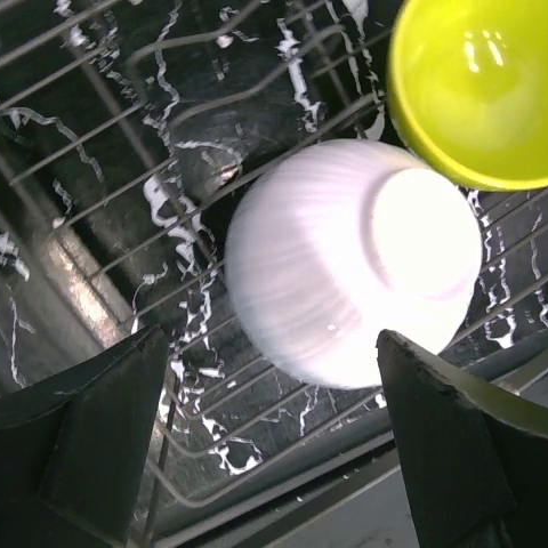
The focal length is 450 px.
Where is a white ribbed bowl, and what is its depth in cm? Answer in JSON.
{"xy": [352, 257], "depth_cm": 16.0}
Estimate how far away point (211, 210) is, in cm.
26.2
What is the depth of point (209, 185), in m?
0.258
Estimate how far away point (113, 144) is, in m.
0.242
